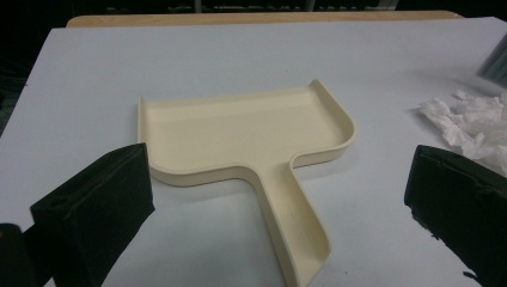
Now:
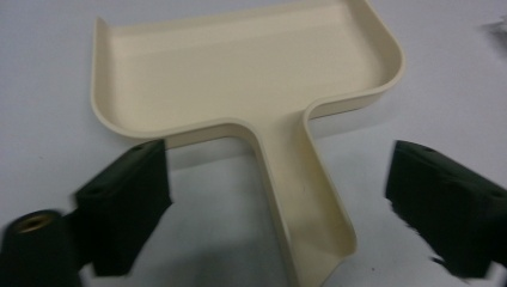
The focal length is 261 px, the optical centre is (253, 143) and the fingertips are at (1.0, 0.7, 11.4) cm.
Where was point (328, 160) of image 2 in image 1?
[309, 195]
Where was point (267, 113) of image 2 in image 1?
[263, 161]
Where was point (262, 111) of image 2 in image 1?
[260, 160]
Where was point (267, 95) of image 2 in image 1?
[263, 149]
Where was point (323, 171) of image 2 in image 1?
[307, 200]
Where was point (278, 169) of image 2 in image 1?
[273, 201]
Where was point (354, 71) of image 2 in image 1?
[322, 135]
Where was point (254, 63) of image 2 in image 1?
[252, 128]
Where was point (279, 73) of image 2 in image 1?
[270, 134]
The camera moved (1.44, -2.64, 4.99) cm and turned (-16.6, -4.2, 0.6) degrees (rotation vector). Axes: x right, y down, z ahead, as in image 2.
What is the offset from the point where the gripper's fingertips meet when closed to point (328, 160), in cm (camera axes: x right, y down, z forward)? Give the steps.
In image 1: (309, 195)
Lens distortion: small
With the camera's turn undone = (309, 195) rotated by (16.6, 4.2, -0.6) degrees = (329, 118)
Parallax in y = 118 - 160 = -42 px
Pixels from centre = 118 - 143 = -25 px
Depth = (focal length * move down - pixels from centre * move ahead) / parallax = (261 * (-2.64) - (-25) * 4.99) / (-42) = (-689.04 - (-124.75)) / (-42) = -564.29 / (-42) = 13.4 cm
Right of the camera = (x - centre x) * depth / focal length = (328 - 253) * 13.4 / 261 = 3.9 cm
Down from the camera = (y - centre y) * depth / focal length = (160 - 143) * 13.4 / 261 = 0.9 cm
Offset = (right, down, depth) - fingertips = (3.9, 0.9, 13.4) - (1.0, 0.7, 11.4) = (2.9, 0.2, 2.0) cm
Between the fingers? no
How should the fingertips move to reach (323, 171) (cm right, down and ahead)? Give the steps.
In image 1: (307, 200)
Lens distortion: small
With the camera's turn undone = (307, 200) rotated by (16.6, 4.2, -0.6) degrees = (326, 123)
Parallax in y = 123 - 171 = -48 px
Pixels from centre = 123 - 143 = -20 px
Depth = (focal length * move down - pixels from centre * move ahead) / parallax = (261 * (-2.64) - (-20) * 4.99) / (-48) = (-689.04 - (-99.8)) / (-48) = -589.24 / (-48) = 12.3 cm
Right of the camera = (x - centre x) * depth / focal length = (323 - 253) * 12.3 / 261 = 3.3 cm
Down from the camera = (y - centre y) * depth / focal length = (171 - 143) * 12.3 / 261 = 1.3 cm
Offset = (right, down, depth) - fingertips = (3.3, 1.3, 12.3) - (1.0, 0.7, 11.4) = (2.3, 0.6, 0.9) cm
Between the fingers? maybe
